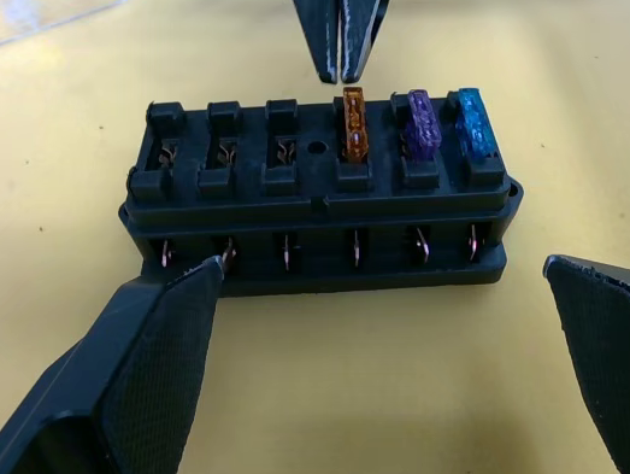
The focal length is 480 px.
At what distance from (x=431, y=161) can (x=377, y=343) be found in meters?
0.046

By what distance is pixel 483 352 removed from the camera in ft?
0.365

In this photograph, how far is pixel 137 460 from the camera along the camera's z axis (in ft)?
0.210

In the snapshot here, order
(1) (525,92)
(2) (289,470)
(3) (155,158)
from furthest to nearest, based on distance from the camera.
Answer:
(1) (525,92) → (3) (155,158) → (2) (289,470)

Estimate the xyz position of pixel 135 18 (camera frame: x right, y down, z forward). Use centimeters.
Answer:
(-8.0, -9.7, 21.3)

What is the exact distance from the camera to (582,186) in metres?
0.137

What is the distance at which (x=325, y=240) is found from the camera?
0.387 ft

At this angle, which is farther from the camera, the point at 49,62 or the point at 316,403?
the point at 49,62

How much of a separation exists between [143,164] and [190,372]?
2.33 inches

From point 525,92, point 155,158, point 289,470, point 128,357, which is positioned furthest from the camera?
point 525,92

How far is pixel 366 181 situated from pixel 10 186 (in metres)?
0.122

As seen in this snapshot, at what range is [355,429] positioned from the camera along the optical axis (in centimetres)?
10.4

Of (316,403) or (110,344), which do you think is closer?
(110,344)

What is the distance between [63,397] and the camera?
5.8 centimetres

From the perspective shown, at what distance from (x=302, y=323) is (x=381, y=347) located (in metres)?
0.021

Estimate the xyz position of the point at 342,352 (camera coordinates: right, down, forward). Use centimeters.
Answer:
(0.7, 2.8, 11.5)

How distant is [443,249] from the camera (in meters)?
0.120

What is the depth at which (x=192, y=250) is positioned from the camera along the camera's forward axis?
0.397 feet

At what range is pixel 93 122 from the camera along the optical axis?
17.4 centimetres

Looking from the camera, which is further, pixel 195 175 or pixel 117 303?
pixel 195 175

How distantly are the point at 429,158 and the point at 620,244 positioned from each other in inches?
2.41

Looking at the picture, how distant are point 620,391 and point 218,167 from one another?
0.320ft

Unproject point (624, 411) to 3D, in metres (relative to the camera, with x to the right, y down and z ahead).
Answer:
(0.048, 0.027, 0.071)
